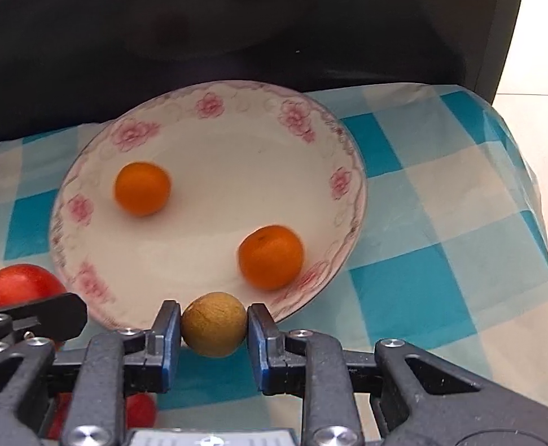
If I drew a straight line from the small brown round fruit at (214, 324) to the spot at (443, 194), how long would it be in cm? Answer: ~17.4 centimetres
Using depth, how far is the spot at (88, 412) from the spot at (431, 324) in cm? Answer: Estimated: 18.2 centimetres.
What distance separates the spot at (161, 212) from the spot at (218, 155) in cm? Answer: Estimated: 5.4 centimetres.
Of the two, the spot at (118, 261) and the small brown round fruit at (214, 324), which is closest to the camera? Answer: The nearer one is the small brown round fruit at (214, 324).
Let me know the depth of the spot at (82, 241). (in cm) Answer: 23.1 centimetres.
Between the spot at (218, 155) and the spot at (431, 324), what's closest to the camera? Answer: The spot at (431, 324) is nearer the lens.
